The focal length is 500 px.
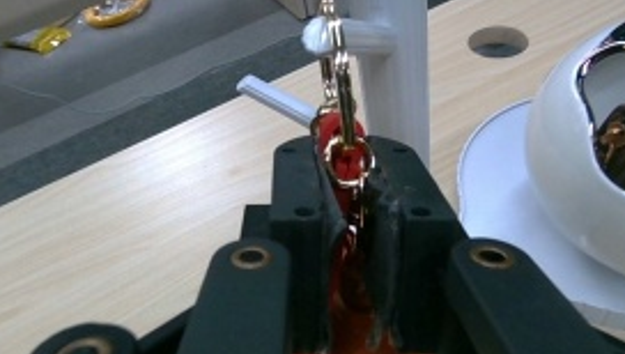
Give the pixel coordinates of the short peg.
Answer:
[338, 40]

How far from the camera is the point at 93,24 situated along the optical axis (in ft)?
6.801

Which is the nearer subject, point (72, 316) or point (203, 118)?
point (72, 316)

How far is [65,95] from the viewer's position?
1.756m

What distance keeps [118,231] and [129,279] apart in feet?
0.150

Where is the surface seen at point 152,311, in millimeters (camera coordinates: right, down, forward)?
(-97, 81, 307)

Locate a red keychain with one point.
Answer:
(343, 168)

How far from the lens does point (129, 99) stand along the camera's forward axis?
1673 millimetres

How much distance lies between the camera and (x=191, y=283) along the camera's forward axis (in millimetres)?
316

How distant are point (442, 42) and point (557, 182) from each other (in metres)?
0.248

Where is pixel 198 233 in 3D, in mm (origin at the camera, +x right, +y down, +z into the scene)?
(-78, 38, 343)

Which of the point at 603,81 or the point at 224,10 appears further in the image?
the point at 224,10

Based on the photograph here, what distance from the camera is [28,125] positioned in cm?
166.3

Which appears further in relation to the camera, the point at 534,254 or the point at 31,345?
the point at 31,345

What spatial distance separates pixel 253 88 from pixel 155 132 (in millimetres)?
1444

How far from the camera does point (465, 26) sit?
45.4cm

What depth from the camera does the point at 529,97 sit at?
14.82 inches

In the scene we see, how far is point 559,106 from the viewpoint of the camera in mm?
226
